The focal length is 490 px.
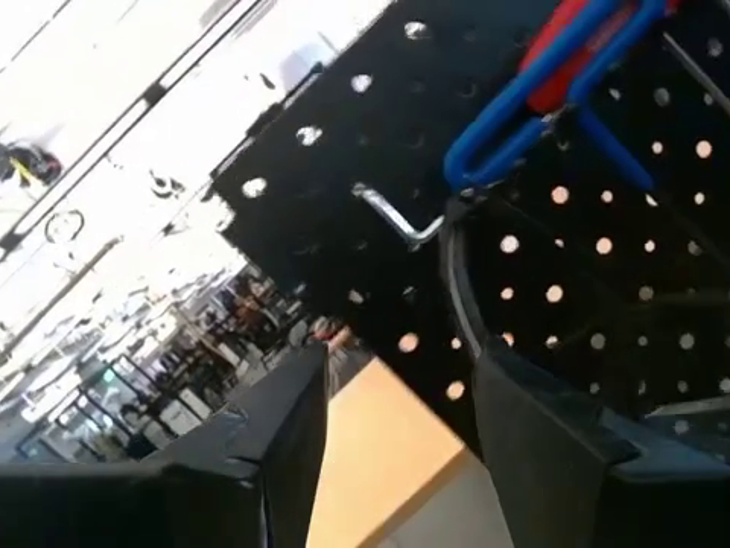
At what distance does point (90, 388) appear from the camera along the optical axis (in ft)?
11.737

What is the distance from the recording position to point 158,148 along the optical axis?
322.2cm

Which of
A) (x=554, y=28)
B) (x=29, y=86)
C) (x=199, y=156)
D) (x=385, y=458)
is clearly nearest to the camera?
(x=554, y=28)

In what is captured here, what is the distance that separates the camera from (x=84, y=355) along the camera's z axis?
138.60 inches

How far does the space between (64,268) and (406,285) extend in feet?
12.246

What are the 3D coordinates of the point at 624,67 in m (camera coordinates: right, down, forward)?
(0.089, -0.071, 0.168)

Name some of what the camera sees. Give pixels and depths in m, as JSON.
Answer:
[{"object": "hook", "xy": [390, 213], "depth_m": 0.173}]

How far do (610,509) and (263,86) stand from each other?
11.701ft

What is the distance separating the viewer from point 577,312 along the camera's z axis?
0.591 ft

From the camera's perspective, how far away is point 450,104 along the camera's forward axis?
0.551 ft

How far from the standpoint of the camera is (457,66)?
166 mm

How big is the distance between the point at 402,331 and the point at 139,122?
11.299ft

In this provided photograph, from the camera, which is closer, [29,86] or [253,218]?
[253,218]

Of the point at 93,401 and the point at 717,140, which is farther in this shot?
the point at 93,401

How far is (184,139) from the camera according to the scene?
3253mm

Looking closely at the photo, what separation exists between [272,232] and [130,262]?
3.644 meters

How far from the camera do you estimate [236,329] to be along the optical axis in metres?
3.763

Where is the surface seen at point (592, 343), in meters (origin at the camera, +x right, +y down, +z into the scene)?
(0.083, 0.025, 0.179)
